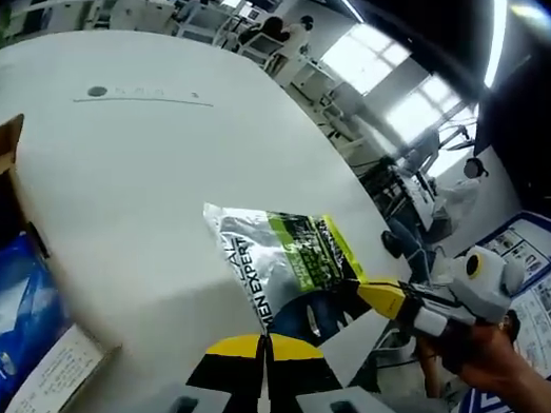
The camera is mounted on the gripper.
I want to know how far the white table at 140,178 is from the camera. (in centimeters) Approx. 23.5 centimeters.
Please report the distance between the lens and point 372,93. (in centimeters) Approx. 377.9 centimeters.
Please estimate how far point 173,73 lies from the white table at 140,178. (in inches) Approx. 14.7 inches.
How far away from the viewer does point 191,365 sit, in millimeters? Approx. 152 millimeters.
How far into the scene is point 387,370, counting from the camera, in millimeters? Approx. 569 millimeters.
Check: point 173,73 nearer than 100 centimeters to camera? Yes.
